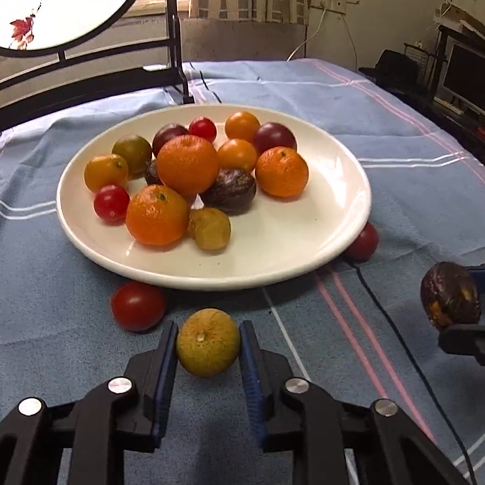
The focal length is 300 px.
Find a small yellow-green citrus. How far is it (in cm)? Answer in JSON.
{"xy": [207, 342], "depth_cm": 10.4}
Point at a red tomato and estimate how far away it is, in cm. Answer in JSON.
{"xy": [138, 304], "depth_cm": 15.7}
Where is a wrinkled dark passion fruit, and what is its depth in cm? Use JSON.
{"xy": [449, 296], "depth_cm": 10.5}
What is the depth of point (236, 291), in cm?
18.6
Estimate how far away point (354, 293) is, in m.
0.183
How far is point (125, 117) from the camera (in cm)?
39.1
